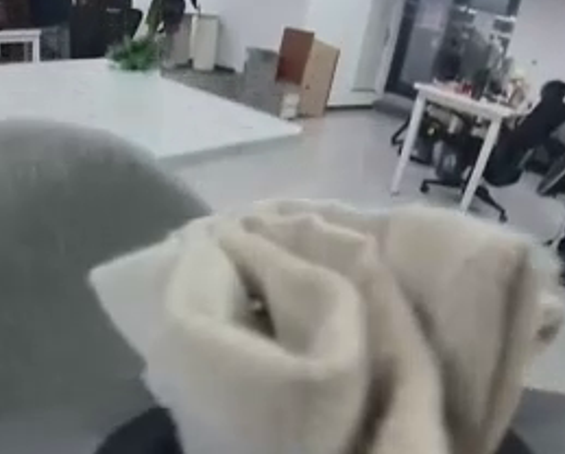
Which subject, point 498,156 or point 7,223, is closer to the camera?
point 7,223

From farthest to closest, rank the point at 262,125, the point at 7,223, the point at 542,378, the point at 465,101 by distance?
the point at 465,101 → the point at 542,378 → the point at 262,125 → the point at 7,223

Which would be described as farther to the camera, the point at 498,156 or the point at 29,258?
the point at 498,156

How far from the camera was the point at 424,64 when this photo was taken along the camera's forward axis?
4.677 m

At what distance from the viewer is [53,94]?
1.244ft

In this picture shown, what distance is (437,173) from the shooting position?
2.713 meters

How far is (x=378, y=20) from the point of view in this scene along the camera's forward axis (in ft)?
14.049

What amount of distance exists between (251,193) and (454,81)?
1.605 metres

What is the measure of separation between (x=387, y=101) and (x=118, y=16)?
4.457m

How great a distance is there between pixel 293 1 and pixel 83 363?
4.017m

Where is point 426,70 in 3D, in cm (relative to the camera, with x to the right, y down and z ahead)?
(235.2, -252.2, 470.1)

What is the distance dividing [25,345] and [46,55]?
2.869m

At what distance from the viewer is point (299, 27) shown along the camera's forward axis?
10.749 ft

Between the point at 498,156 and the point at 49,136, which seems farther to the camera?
the point at 498,156

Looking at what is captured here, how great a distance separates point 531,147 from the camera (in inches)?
66.66

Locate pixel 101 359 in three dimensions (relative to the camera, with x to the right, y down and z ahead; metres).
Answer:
(-0.118, 0.088, 0.196)

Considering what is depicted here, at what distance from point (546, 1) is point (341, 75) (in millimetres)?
3218

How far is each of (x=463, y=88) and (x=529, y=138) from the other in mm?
550

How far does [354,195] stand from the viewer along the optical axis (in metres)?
2.122

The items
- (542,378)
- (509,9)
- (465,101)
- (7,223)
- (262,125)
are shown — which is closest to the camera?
(7,223)

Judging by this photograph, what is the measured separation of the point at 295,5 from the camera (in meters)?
3.217

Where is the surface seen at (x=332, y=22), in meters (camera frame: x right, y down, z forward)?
(0.617, -2.539, 3.597)

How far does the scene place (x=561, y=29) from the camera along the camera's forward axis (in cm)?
317.3
